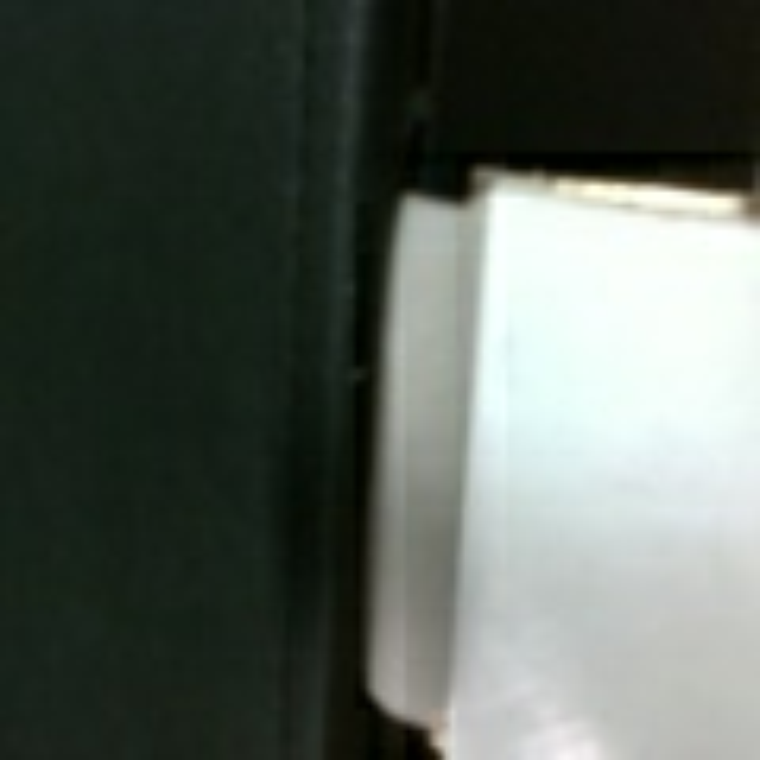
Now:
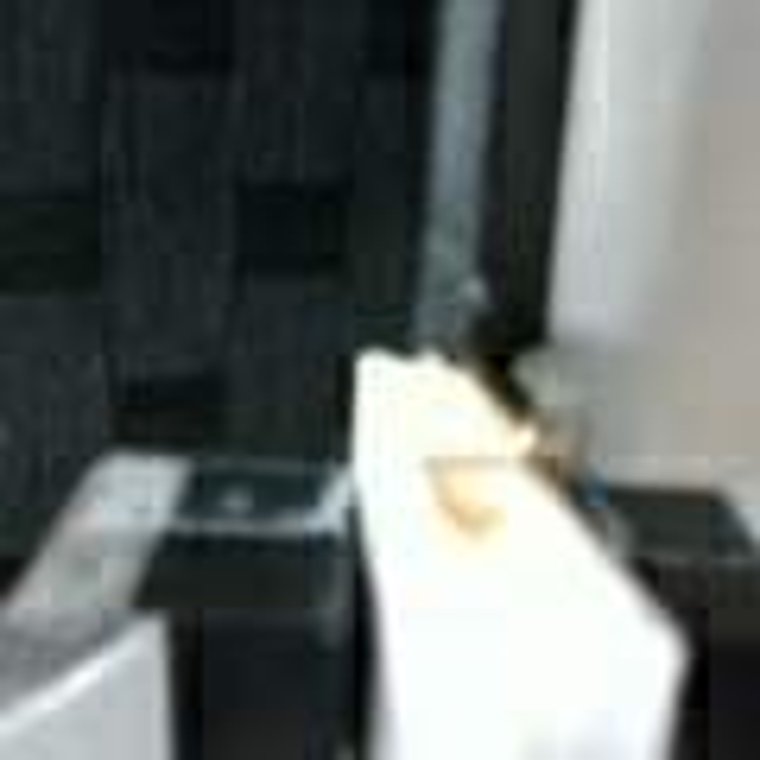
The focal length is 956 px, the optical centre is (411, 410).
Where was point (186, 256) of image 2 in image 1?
out of view
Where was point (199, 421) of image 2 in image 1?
out of view
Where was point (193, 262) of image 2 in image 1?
out of view
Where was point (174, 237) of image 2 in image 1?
out of view
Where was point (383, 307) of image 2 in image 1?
out of view
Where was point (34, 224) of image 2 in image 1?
out of view
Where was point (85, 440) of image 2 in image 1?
out of view
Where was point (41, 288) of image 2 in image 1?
out of view
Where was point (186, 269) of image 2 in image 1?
out of view
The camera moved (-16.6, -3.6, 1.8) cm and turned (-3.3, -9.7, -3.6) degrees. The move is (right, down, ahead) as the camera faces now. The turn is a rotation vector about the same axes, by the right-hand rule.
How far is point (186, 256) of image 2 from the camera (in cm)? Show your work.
In image 1: out of view, so can't triangulate
Depth by eye ≈ 27.7 cm
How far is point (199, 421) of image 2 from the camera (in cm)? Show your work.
In image 1: out of view, so can't triangulate
Depth by eye ≈ 30.8 cm
